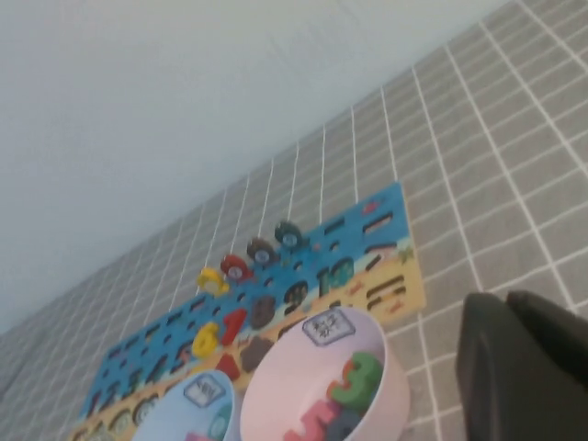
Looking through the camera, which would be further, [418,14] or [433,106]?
[418,14]

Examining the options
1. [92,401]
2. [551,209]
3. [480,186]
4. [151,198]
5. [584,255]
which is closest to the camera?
[584,255]

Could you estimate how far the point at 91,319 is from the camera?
892mm

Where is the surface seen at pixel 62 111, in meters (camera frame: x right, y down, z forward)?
(-0.337, -0.173, 0.840)

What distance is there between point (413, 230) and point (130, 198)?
587mm

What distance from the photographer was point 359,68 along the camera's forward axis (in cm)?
76.1

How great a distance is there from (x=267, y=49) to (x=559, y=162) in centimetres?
45.2

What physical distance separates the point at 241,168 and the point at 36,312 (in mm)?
570

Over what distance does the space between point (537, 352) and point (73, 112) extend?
856 mm

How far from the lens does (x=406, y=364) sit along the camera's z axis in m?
0.382

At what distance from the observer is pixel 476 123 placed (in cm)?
53.5

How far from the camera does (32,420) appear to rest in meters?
0.757

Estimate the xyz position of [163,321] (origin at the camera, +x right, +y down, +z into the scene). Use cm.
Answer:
(-15.3, 11.8, 69.6)

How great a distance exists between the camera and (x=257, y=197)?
78.3cm

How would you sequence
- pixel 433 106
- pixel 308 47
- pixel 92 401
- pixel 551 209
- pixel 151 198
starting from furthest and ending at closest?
pixel 151 198 > pixel 308 47 > pixel 92 401 > pixel 433 106 > pixel 551 209

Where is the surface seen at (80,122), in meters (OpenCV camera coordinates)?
(-0.313, -0.158, 0.849)

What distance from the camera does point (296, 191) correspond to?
2.317 ft

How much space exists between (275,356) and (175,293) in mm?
348

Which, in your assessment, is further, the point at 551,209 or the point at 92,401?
the point at 92,401

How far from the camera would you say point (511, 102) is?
0.522 m

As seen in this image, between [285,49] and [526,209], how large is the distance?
0.452 m

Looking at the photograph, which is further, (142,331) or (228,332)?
(142,331)

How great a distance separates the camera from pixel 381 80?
76.9cm
